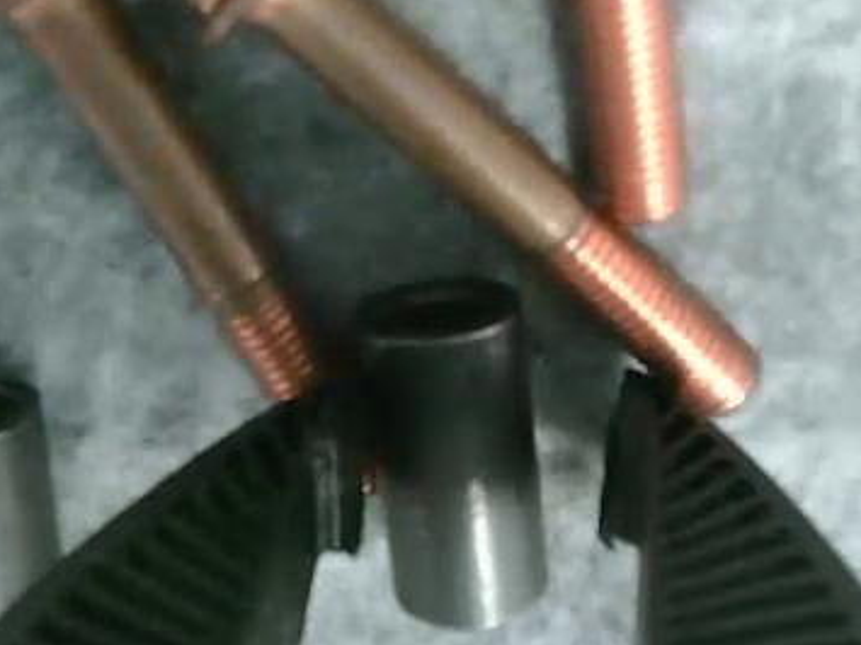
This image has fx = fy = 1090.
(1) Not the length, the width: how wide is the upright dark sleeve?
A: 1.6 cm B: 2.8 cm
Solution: A: 1.6 cm
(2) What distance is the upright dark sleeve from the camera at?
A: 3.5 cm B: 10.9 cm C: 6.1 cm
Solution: B: 10.9 cm
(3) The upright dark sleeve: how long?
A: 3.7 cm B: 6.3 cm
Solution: A: 3.7 cm
